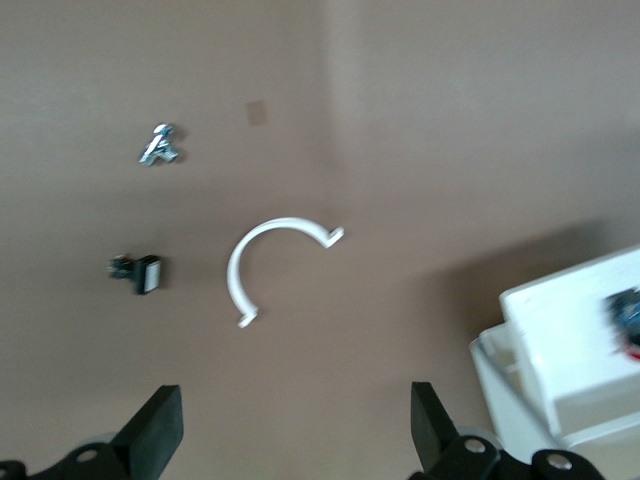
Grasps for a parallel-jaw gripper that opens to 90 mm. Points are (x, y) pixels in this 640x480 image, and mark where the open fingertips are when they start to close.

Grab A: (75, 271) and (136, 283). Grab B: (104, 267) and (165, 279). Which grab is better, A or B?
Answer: B

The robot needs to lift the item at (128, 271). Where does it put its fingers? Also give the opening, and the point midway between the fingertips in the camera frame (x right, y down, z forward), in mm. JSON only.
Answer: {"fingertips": [[107, 269], [165, 269]], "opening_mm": 82, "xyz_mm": [-263, 36, 544]}

